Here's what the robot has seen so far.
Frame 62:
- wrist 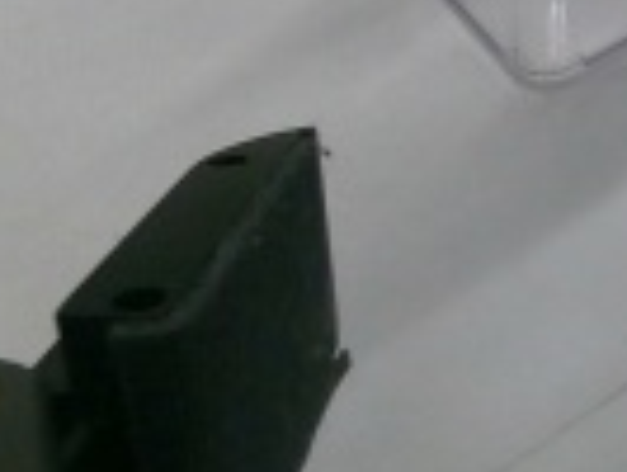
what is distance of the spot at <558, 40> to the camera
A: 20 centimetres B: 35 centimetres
A
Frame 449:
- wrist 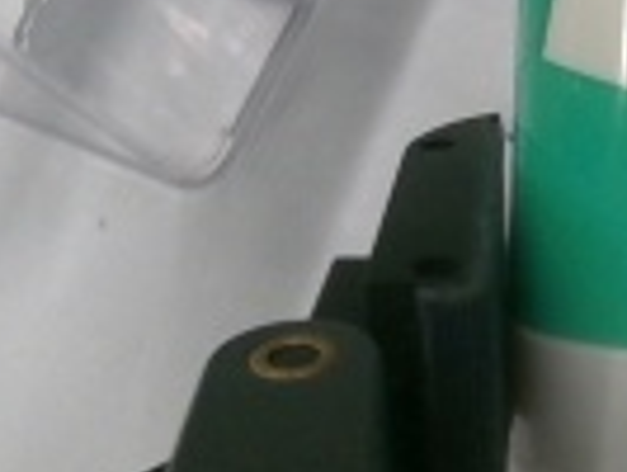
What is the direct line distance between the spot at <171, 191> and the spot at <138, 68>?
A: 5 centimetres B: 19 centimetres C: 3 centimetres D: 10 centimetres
C
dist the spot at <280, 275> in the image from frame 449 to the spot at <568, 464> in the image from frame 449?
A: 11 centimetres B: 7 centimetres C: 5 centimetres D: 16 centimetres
A
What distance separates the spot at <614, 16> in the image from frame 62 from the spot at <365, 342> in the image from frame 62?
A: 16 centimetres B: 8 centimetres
B
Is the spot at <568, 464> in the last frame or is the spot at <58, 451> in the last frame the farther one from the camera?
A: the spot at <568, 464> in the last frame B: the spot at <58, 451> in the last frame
B
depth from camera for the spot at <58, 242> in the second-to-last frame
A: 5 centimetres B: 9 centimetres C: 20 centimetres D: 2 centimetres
C
